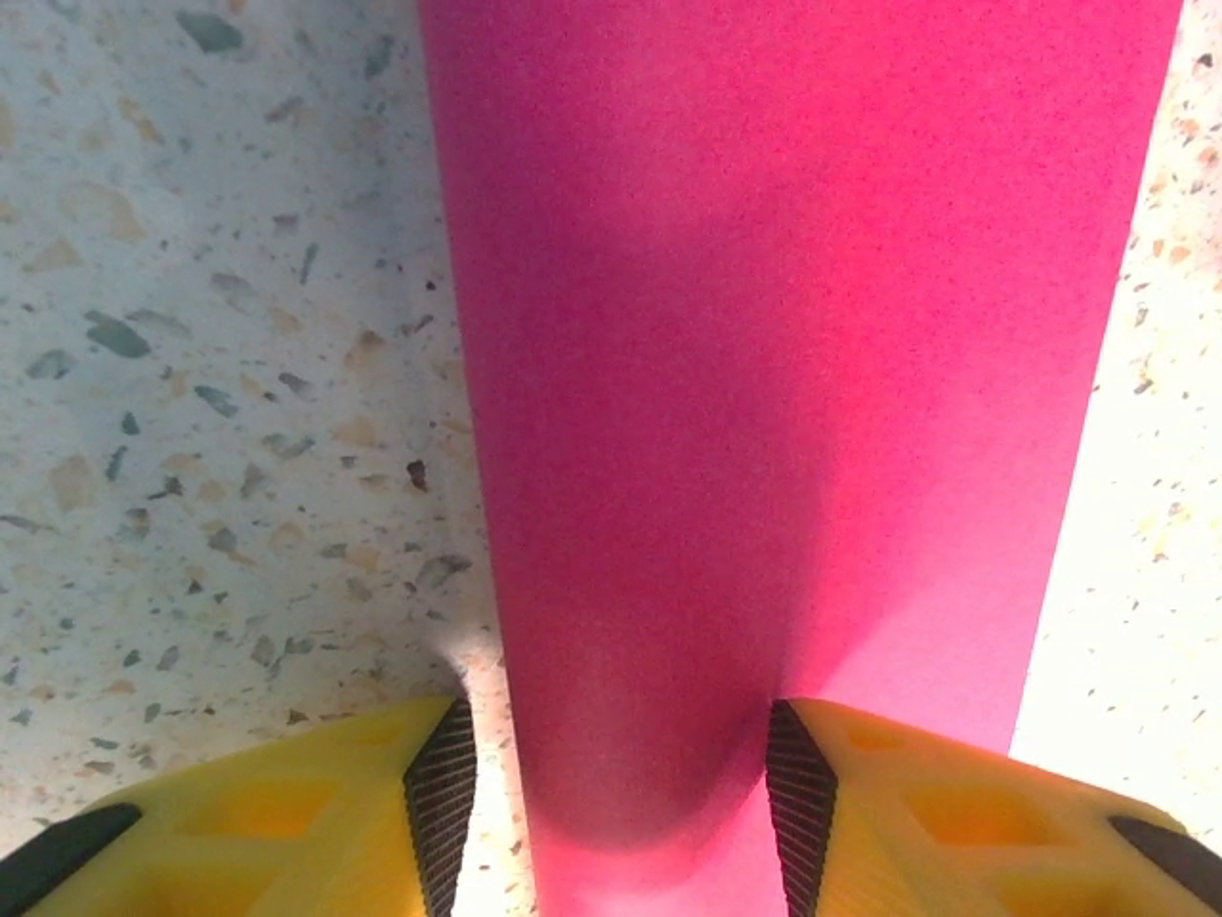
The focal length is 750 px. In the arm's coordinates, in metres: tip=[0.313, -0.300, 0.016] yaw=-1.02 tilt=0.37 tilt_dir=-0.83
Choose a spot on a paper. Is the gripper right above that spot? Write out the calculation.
Paper: at (764, 383)
Going straight down, the gripper lands at: (614, 717)
Gap right in the image: about 0.018 m
Gap up in the image: about 0.043 m
Image right, in the arm's axes = (cos(yaw), sin(yaw)) = (cos(-1.02), sin(-1.02)) = (0.523, -0.852)
Image up, in the arm's axes = (-sin(yaw), cos(yaw)) = (0.852, 0.523)
Move = gap right * image right + gap up * image up = 0.018 * (0.523, -0.852) + 0.043 * (0.852, 0.523) = (0.046, 0.007) m
New position = tip + move = (0.313, -0.300) + (0.046, 0.007) = (0.359, -0.293) m
Length of the move = sqrt(0.046^2 + 0.007^2) = 0.047 m
Lined up (within 0.02 m)? 0.047 >= 0.02, so no
